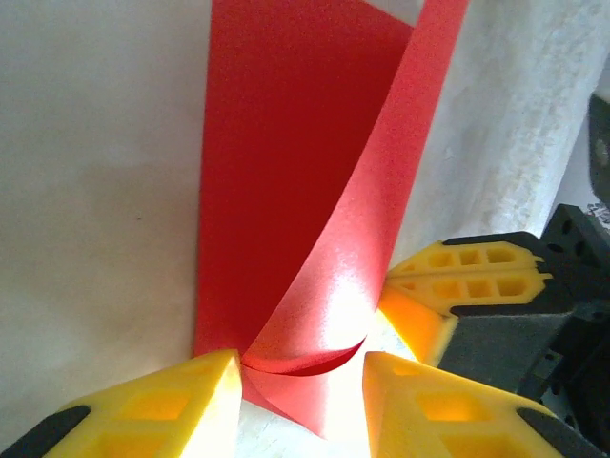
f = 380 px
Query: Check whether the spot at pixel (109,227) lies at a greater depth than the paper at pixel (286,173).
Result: no
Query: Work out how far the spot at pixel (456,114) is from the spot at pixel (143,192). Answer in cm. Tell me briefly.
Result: Just about 15.0 cm.
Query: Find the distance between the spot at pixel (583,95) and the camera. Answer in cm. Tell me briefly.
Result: The depth is 41.8 cm.
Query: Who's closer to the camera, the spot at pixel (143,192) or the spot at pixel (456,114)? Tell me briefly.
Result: The nearer one is the spot at pixel (143,192).
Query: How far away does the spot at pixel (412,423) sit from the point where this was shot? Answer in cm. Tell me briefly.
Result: That's 6.0 cm.
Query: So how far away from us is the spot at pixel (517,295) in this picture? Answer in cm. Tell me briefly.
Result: Its depth is about 14.2 cm.
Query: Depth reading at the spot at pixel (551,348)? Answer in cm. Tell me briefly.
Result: That's 14.1 cm.
